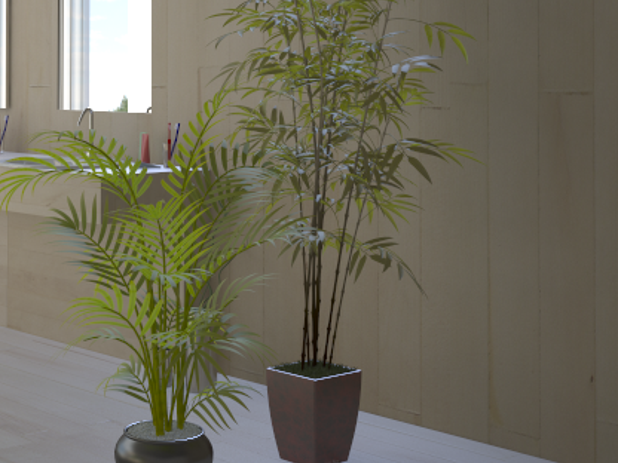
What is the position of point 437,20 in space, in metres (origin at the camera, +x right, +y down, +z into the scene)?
(0.41, -0.68, 4.27)

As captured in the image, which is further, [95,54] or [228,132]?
[95,54]

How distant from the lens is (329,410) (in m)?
3.94

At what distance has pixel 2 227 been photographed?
19.3 feet

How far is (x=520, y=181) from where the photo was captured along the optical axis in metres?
4.11

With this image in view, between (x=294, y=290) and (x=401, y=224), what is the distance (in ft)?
1.84

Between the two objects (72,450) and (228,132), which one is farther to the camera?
(228,132)

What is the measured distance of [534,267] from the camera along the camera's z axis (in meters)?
4.11

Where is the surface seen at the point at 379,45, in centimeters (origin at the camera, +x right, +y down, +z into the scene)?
(20, -53, 376)

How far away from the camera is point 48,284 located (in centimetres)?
564

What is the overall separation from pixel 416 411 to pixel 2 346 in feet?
6.28

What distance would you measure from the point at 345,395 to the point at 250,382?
1.08m

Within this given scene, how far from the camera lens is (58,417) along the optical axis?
14.5 feet

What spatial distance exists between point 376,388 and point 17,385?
1.31 metres

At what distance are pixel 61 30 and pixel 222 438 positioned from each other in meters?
2.25

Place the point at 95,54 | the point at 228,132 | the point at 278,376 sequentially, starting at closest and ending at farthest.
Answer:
the point at 278,376
the point at 228,132
the point at 95,54

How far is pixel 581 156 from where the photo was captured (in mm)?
3959

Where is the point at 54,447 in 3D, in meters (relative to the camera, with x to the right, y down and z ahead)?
(-0.78, 0.66, 4.07)

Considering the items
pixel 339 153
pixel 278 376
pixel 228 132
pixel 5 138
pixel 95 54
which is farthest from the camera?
pixel 5 138

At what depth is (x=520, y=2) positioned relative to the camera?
13.3 ft

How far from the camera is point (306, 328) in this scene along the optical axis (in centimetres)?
395

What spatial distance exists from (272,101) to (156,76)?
0.67 metres

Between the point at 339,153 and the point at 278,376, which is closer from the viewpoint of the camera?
the point at 278,376
